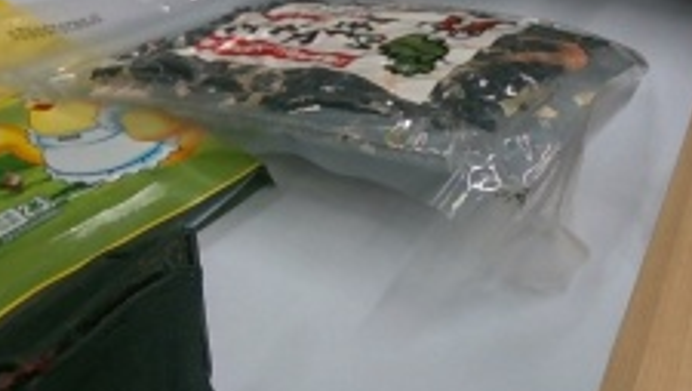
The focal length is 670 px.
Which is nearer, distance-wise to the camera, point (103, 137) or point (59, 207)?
point (59, 207)

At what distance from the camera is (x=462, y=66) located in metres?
0.246

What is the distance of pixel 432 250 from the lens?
223 millimetres

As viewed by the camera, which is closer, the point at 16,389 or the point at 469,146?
the point at 16,389

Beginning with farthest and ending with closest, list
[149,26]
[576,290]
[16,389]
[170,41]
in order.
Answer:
[149,26], [170,41], [576,290], [16,389]

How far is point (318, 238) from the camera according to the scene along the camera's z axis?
0.231 metres

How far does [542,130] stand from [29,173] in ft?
0.548

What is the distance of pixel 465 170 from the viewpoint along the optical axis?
0.203m

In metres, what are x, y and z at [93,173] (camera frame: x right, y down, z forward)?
(-0.080, -0.006, 0.230)

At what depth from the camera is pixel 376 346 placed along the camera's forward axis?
0.632 feet

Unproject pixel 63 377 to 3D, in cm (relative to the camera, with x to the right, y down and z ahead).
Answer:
(-2.7, 1.8, 6.8)

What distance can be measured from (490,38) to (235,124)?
105 millimetres

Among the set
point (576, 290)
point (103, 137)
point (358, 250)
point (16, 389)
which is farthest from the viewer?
point (103, 137)

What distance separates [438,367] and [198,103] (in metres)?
0.130

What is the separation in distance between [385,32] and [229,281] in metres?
0.123

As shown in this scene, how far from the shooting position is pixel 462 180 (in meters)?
0.204

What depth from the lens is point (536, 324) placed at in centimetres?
19.5

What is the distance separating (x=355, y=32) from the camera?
0.915 ft

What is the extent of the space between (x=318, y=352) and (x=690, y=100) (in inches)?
8.68

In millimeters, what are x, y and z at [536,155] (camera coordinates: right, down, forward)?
(63, -13, 214)

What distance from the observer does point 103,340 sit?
2.88 inches

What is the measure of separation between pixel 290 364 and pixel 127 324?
117 mm

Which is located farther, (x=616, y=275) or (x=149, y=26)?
(x=149, y=26)
